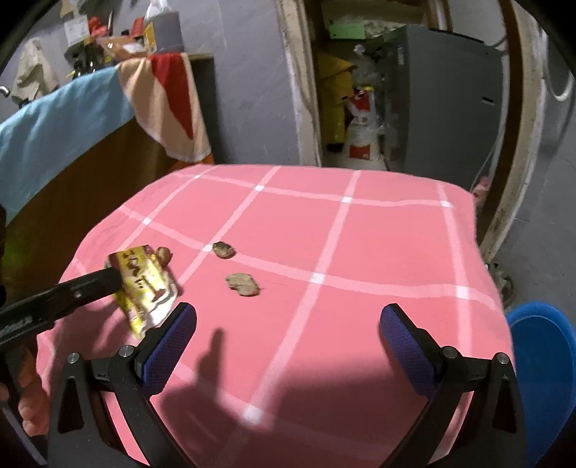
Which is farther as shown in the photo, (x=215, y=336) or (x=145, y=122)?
(x=145, y=122)

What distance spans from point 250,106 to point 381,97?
1.05 m

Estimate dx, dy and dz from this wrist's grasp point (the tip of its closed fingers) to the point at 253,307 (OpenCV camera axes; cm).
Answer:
(-2.3, 1.0, 1.7)

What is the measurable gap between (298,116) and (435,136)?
2.072 feet

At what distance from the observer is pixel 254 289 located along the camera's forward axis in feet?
0.50

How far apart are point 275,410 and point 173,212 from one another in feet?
0.77

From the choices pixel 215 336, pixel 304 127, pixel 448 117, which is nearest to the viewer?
pixel 215 336

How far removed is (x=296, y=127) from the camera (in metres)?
0.55

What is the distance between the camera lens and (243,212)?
0.23 metres

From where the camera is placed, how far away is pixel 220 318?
0.14 m

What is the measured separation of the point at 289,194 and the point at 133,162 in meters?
0.31

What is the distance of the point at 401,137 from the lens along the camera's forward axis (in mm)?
848

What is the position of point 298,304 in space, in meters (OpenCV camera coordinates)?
(0.008, 0.043, 0.144)

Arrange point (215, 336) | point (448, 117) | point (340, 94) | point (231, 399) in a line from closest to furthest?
point (231, 399) < point (215, 336) < point (448, 117) < point (340, 94)

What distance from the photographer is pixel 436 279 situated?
12.4cm

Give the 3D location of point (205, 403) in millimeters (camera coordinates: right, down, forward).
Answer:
(-46, 94, 95)

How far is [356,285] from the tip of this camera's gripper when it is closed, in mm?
51

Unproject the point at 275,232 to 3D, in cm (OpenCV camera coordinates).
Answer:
(-0.9, -0.7, 20.5)

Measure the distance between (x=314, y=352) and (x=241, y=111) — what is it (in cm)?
62.6

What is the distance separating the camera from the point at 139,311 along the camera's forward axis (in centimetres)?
13.3

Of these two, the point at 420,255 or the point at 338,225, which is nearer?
the point at 420,255

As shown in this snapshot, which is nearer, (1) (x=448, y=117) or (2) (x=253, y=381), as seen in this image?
(2) (x=253, y=381)

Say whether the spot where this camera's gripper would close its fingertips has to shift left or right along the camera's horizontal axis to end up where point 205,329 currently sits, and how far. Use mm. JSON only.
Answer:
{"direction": "left", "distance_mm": 55}

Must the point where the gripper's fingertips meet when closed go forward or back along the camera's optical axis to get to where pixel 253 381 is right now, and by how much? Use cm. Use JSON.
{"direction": "back", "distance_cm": 2.4}

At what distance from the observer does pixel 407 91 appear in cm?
64.5

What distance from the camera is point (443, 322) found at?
0.331ft
